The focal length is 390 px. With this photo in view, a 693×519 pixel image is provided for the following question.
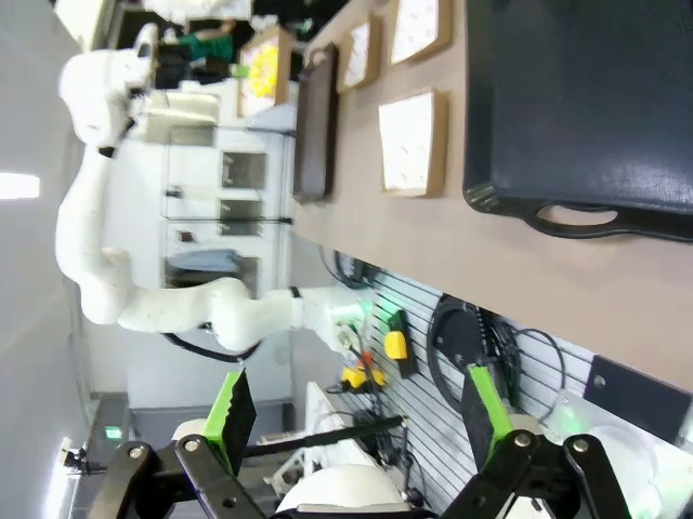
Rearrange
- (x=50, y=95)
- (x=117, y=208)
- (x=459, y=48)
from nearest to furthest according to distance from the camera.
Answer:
(x=459, y=48) < (x=50, y=95) < (x=117, y=208)

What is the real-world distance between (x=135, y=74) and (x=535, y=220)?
635 millimetres

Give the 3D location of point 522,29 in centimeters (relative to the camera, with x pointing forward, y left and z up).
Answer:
(33.1, -17.8, 25.0)

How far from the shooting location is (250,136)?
409.1 cm

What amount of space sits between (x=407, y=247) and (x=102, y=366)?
444.2 centimetres

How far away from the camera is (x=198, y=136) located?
3886mm

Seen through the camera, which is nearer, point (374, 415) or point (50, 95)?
point (374, 415)

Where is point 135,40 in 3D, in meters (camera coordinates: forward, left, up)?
(3.388, 2.405, 2.541)

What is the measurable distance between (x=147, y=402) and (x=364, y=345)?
4086mm

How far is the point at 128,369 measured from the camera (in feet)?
12.66

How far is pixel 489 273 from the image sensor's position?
0.42m

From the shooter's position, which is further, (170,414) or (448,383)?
(170,414)

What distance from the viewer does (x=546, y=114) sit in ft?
1.05

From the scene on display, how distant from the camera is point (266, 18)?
7.673 ft

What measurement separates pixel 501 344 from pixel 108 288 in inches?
30.24

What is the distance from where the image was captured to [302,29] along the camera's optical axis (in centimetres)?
266.4

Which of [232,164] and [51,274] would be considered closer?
[51,274]

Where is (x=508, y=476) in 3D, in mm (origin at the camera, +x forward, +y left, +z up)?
(79, -37, -49)

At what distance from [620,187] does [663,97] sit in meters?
0.08

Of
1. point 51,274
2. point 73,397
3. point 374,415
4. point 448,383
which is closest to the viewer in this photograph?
point 448,383

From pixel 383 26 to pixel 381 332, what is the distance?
681 mm

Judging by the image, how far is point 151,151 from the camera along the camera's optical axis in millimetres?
3717

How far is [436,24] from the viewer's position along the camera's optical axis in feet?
1.43
